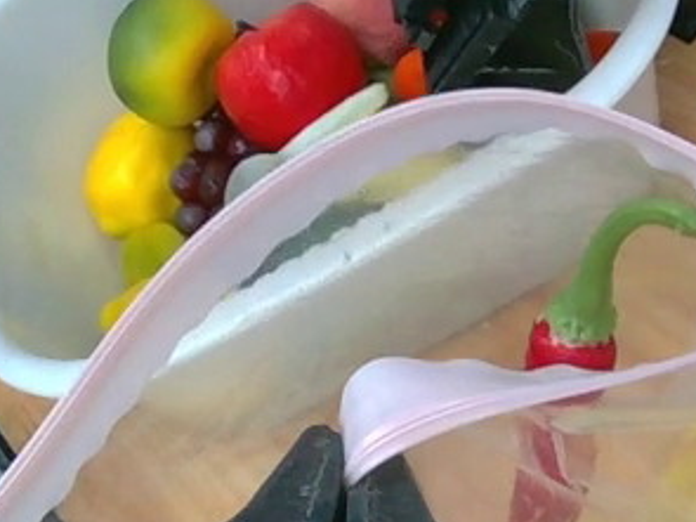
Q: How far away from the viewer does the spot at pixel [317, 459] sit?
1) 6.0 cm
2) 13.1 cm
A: 2
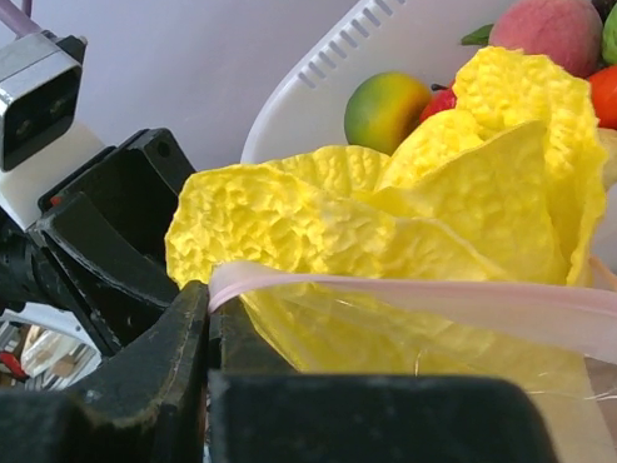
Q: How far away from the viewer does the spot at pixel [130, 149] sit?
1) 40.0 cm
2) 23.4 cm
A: 2
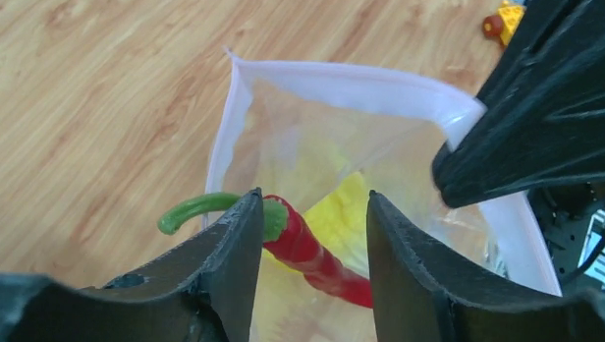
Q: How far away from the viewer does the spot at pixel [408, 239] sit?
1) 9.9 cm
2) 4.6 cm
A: 1
